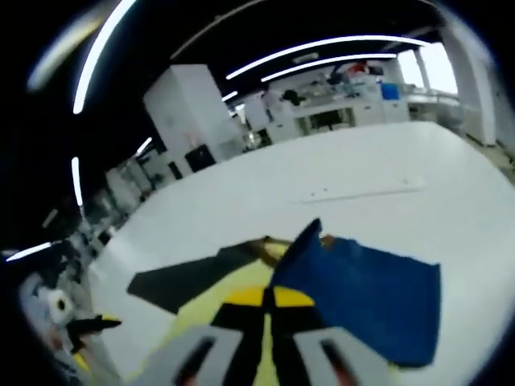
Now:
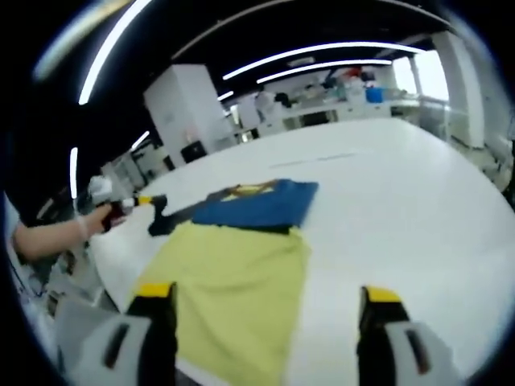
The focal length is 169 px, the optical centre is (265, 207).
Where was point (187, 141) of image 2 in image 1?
[191, 145]
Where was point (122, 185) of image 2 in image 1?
[129, 190]
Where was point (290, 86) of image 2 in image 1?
[295, 83]
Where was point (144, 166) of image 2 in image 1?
[150, 170]
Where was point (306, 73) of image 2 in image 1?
[311, 70]
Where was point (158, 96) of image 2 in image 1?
[159, 98]
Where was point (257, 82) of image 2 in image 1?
[261, 80]
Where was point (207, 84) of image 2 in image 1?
[209, 85]
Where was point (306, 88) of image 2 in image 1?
[312, 85]
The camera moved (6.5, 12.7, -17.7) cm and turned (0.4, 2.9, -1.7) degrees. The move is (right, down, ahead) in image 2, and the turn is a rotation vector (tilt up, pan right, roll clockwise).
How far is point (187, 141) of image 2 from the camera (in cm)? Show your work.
In image 1: (191, 145)
Lens distortion: too large to triangulate
Estimated depth ≈ 255.7 cm
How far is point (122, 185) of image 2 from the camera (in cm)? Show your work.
In image 1: (129, 190)
Lens distortion: too large to triangulate
Estimated depth ≈ 402.8 cm
